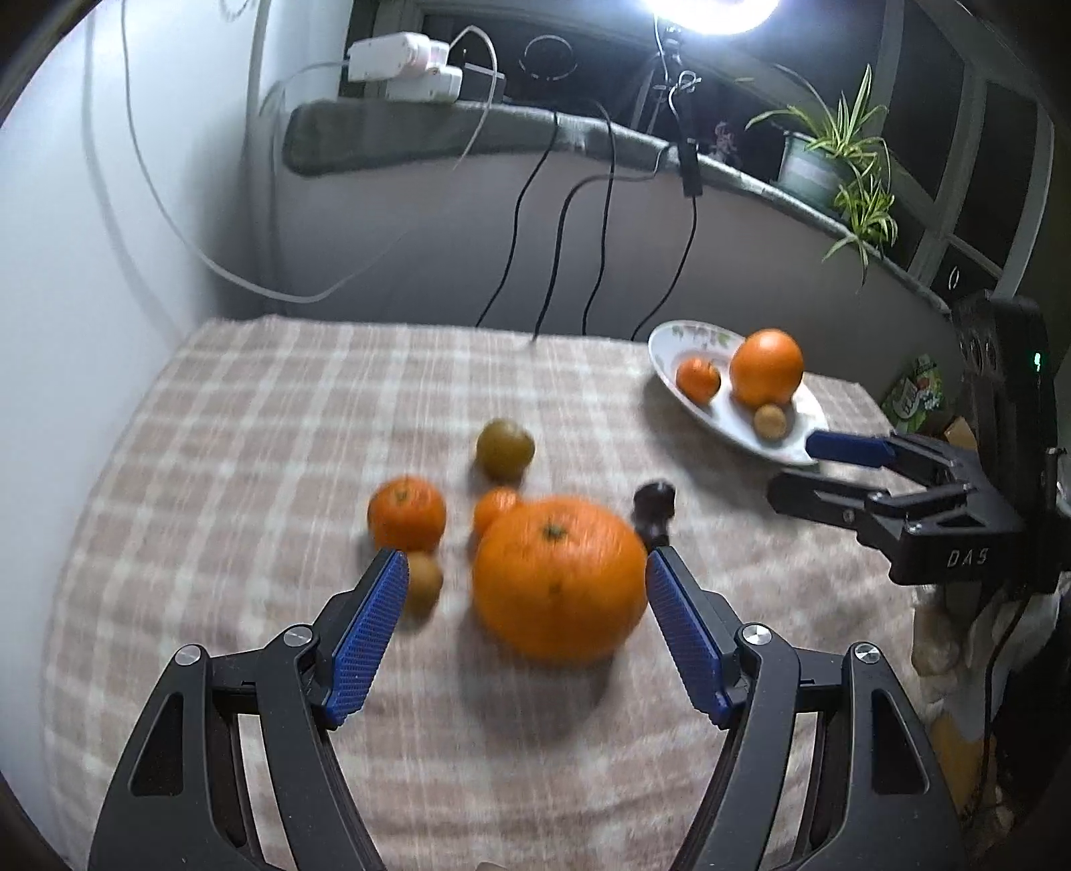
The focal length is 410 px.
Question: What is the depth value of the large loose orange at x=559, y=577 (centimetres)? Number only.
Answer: 13.8

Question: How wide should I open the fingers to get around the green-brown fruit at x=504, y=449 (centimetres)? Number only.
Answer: 3.2

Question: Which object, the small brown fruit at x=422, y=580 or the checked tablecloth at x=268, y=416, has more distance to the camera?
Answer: checked tablecloth

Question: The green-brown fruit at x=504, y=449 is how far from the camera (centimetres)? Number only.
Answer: 22.2

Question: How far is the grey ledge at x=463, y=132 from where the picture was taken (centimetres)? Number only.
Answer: 32.1

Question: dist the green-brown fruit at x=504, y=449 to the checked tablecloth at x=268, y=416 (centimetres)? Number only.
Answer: 16.0

